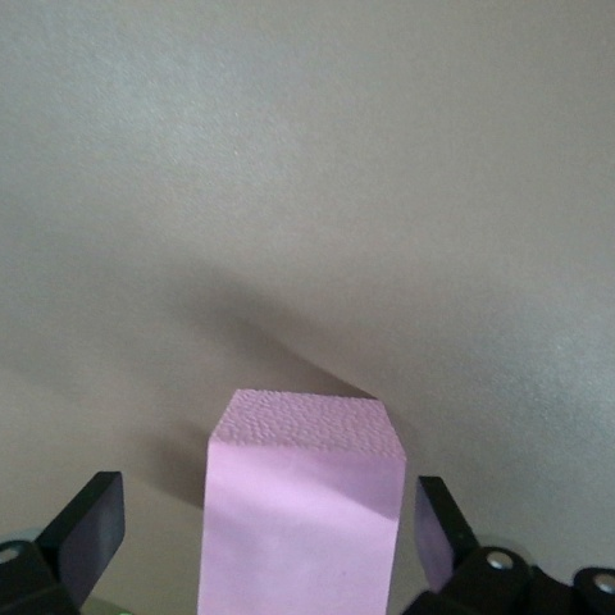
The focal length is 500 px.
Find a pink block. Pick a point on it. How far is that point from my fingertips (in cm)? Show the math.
Where the fingertips would meet: at (270, 500), depth ≈ 16.4 cm
Pink block: at (306, 468), depth ≈ 15.1 cm
Forward = object depth − fingertip depth = 15.1 − 16.4 = -1.3 cm
Right of the fingertips ≈ 1.2 cm
Down from the fingertips ≈ -1.5 cm
Distance = √(forward² + right² + down²) = √((-1.3)² + 1.2² + (-1.5)²) = 2.3 cm
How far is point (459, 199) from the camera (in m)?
0.20
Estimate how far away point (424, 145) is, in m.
0.19
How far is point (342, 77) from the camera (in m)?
0.19
